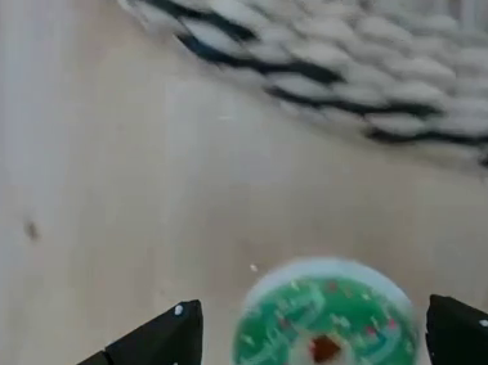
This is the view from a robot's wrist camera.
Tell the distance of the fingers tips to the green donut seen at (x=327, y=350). approximately 11 millimeters
